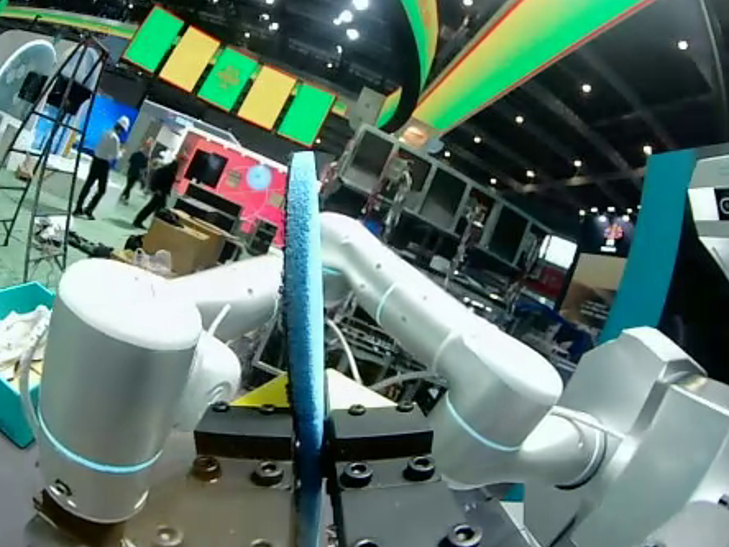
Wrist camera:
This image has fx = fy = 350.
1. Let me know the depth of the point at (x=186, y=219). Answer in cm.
327.0 centimeters
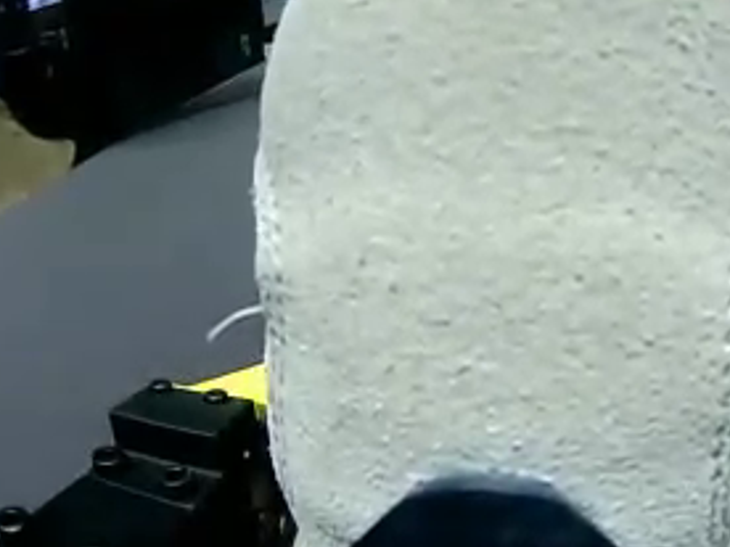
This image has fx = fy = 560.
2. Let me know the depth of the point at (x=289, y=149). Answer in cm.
6.2 centimeters
